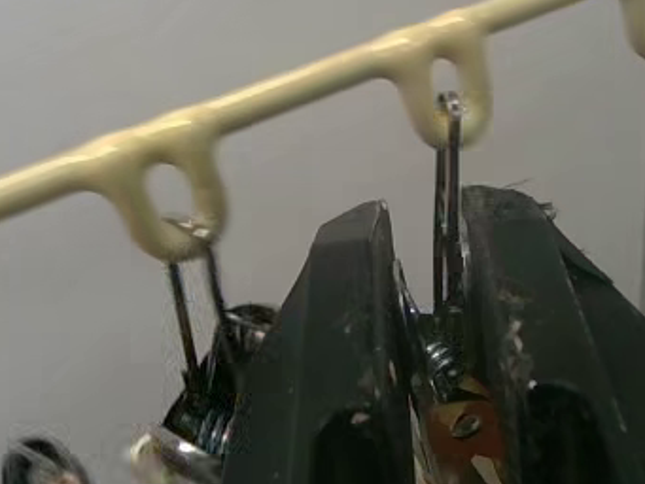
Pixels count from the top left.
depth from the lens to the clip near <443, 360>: 9.0 centimeters
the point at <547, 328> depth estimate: 7.1 centimeters
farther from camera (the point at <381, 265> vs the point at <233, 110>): The point at <233, 110>
